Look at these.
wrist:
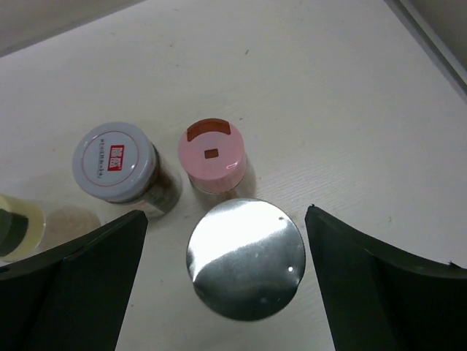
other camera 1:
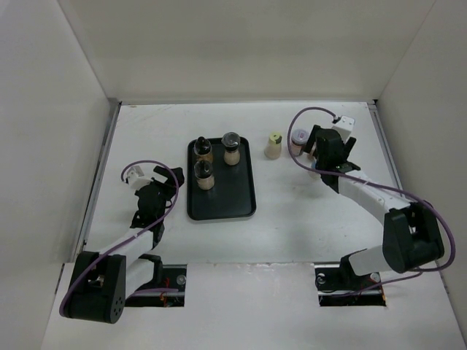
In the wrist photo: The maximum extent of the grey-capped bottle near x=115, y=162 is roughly 10.5cm.
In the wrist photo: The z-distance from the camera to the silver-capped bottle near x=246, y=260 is 13.4cm.
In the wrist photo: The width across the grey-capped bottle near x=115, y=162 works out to 5.8cm.
